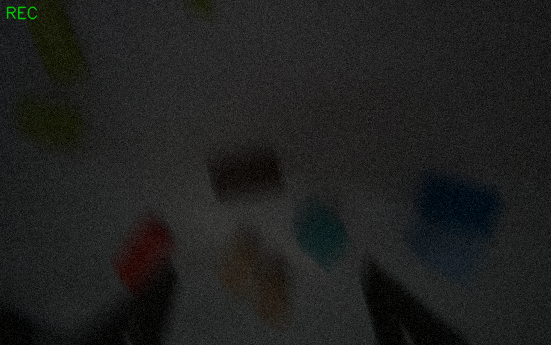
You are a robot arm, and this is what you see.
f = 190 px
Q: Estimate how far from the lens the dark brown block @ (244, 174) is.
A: ~165 millimetres
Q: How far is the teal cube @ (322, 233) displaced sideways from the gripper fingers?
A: right by 41 millimetres
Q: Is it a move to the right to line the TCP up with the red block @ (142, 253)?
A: no
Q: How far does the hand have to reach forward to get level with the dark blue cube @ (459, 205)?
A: ~41 millimetres
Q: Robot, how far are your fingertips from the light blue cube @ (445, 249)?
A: ~129 millimetres
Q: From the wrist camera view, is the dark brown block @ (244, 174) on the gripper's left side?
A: yes
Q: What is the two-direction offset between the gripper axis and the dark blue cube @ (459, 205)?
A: right by 130 millimetres and up by 6 millimetres
